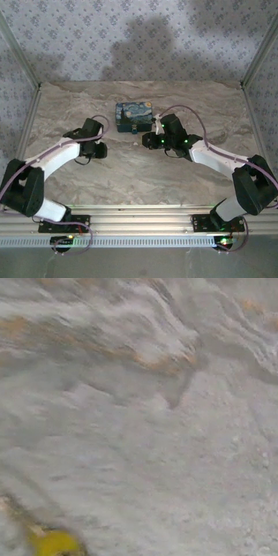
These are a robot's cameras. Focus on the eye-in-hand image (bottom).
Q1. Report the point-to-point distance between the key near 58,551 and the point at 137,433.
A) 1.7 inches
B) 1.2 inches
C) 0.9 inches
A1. A)

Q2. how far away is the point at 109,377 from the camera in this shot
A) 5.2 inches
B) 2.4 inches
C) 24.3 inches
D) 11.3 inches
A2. A)

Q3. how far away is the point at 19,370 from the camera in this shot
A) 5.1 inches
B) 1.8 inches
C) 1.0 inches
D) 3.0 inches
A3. A)

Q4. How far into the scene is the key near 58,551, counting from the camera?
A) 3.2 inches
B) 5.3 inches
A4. B)

